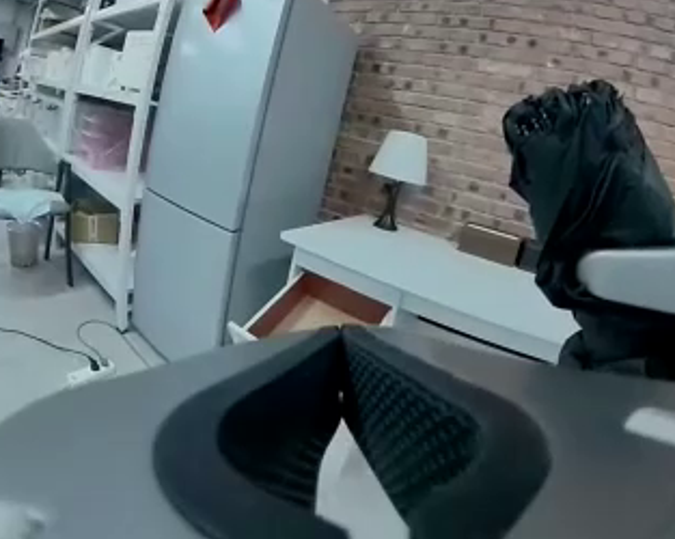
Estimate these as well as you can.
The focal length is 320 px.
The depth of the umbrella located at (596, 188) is 14.0 centimeters.
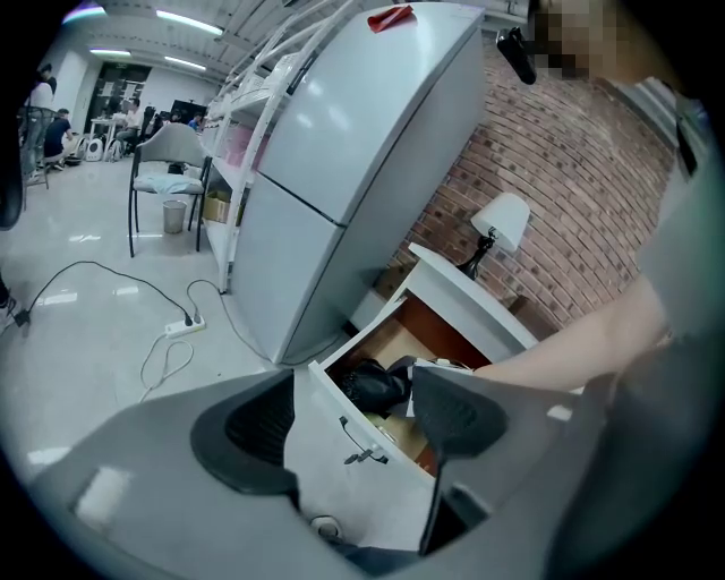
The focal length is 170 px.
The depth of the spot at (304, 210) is 43.2 centimeters.
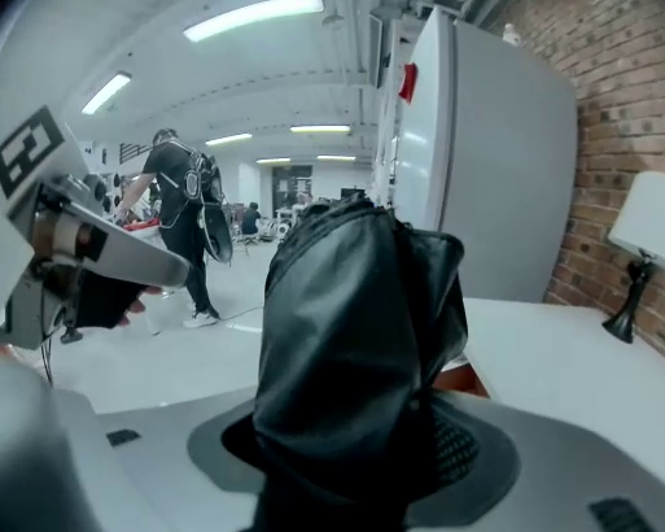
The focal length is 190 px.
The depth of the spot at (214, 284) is 225.1 centimeters.
